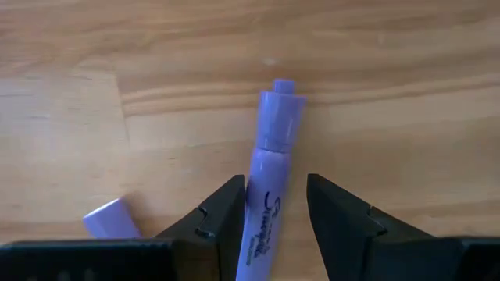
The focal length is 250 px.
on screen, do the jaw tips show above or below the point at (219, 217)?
above

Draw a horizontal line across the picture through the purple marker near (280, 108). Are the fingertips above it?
no

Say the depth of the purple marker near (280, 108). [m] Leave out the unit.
0.104

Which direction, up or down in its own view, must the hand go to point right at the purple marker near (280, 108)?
up

